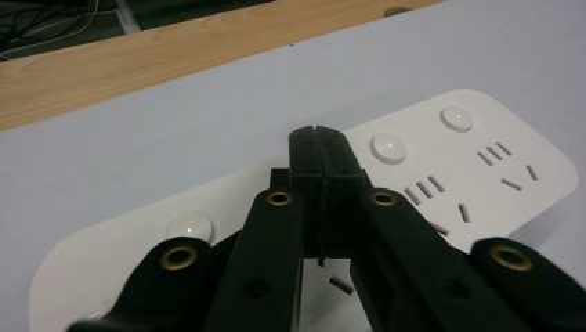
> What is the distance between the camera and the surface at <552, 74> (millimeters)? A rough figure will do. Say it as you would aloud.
Two hundred twenty-eight millimetres.
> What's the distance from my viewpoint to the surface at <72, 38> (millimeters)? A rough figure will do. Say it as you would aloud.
One thousand two hundred seventy-three millimetres.
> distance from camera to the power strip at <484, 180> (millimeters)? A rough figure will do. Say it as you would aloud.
One hundred twenty-two millimetres.
